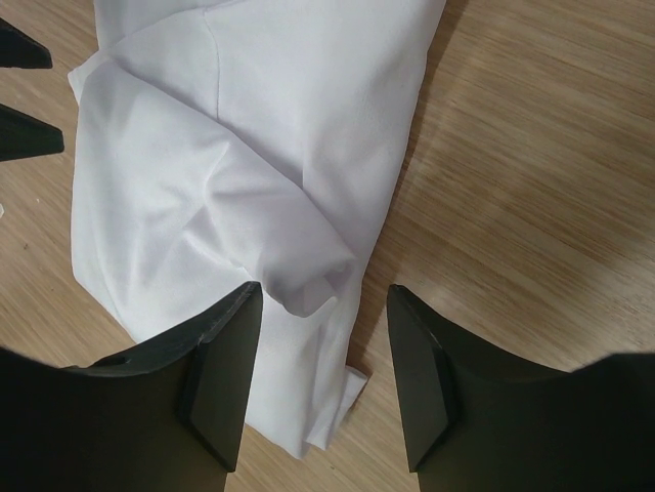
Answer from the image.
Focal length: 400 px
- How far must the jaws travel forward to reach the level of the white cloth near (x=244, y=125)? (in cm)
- around 8.3 centimeters
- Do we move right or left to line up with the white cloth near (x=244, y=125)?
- left
